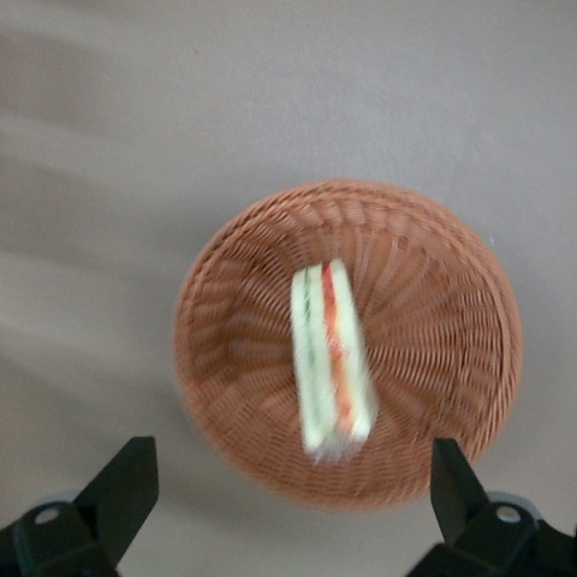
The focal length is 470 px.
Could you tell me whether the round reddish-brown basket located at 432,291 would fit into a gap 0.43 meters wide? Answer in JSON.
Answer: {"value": true}
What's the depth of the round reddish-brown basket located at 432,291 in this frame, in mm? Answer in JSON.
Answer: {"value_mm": 409}
